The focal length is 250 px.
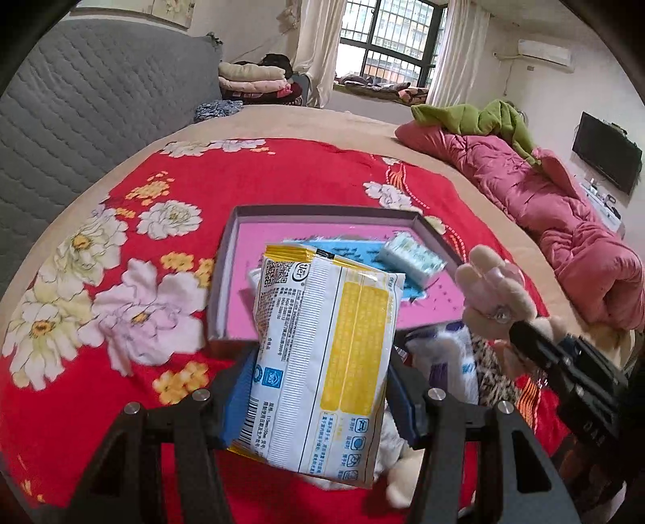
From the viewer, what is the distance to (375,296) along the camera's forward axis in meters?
0.112

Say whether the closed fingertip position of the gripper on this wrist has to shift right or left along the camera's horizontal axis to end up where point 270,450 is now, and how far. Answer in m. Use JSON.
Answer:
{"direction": "left", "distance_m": 0.020}

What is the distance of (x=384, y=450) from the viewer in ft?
0.470

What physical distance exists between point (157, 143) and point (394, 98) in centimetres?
274.2

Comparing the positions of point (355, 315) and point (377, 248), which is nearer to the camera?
point (355, 315)

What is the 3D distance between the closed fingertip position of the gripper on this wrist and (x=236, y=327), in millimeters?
117

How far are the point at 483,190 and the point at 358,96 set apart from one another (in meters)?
2.342

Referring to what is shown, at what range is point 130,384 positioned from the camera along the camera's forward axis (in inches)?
6.12

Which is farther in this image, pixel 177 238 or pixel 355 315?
pixel 177 238

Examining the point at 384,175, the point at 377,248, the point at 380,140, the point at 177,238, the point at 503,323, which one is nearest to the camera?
the point at 503,323

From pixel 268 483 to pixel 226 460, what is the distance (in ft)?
0.113

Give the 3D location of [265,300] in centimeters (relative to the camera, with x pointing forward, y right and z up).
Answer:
(11.2, -2.5, -0.9)

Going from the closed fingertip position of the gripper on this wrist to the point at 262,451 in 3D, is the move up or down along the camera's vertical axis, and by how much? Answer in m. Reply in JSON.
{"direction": "down", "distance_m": 0.035}

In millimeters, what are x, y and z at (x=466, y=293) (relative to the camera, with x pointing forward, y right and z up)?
(169, 115, -9)

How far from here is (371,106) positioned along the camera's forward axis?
2.305 meters

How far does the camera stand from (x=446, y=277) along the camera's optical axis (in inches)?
12.39

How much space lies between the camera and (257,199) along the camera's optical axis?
0.394 metres

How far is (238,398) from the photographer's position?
82 mm

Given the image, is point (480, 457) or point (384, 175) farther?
point (384, 175)

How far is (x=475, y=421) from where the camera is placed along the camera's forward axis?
0.062 m

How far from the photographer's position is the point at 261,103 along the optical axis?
4.663 ft

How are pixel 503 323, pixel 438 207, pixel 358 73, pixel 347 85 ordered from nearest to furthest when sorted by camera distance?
pixel 503 323 < pixel 438 207 < pixel 347 85 < pixel 358 73

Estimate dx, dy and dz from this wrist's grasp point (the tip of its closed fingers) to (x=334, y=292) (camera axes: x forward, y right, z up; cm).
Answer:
(-2.0, 0.7, 3.0)

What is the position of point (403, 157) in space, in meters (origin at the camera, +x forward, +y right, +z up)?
(0.792, 0.308, 0.456)

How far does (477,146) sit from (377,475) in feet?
3.720

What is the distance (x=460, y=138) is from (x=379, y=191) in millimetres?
725

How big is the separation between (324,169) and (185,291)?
0.414 metres
